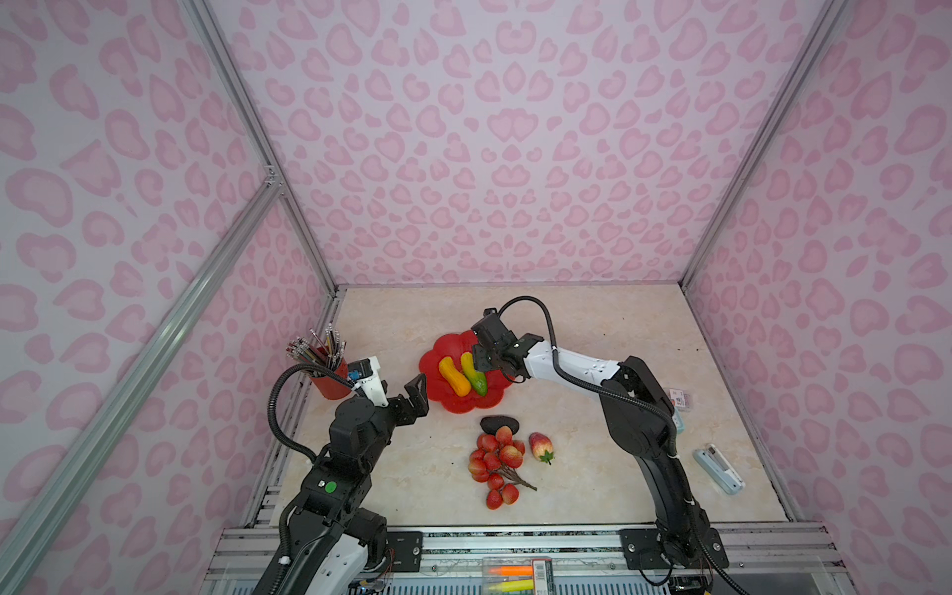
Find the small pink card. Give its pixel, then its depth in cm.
(678, 399), 94.0 cm
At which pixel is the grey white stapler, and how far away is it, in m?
(710, 457), 0.848 m
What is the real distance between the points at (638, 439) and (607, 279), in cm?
80.1
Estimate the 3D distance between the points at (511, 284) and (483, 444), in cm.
59.1
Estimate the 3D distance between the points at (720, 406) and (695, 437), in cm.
13.1
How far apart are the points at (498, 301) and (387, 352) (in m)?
0.376
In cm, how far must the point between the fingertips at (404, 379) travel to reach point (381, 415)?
12.5
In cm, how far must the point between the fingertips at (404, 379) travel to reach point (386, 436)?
15.0
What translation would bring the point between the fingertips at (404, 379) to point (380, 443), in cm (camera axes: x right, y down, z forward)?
-0.5, 8.0, -14.7
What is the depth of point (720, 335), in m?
1.113
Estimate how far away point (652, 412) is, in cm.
56.8
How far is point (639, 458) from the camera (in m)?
0.594
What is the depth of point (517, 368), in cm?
71.9
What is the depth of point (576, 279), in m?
1.262
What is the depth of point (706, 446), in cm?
88.1
